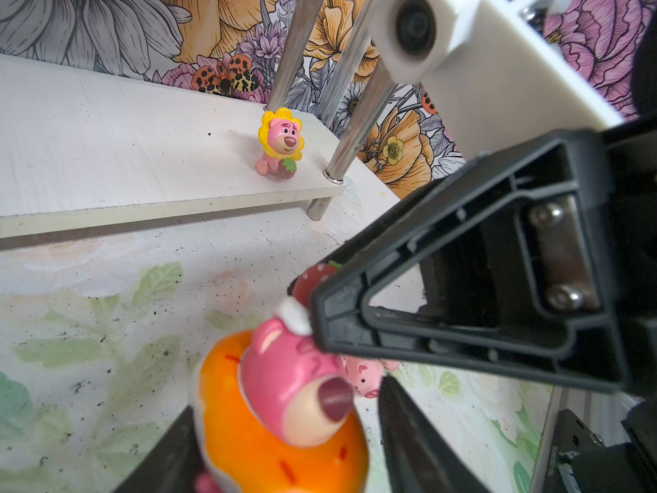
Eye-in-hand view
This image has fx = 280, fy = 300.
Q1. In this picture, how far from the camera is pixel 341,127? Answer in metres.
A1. 0.804 m.

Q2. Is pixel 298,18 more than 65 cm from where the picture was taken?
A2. No.

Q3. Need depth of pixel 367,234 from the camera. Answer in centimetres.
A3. 9.4 cm.

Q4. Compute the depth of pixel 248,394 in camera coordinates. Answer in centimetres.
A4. 7.0 cm.

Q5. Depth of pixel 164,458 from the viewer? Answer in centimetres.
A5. 6.0 cm.

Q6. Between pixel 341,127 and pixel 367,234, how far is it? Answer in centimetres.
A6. 77.9 cm.

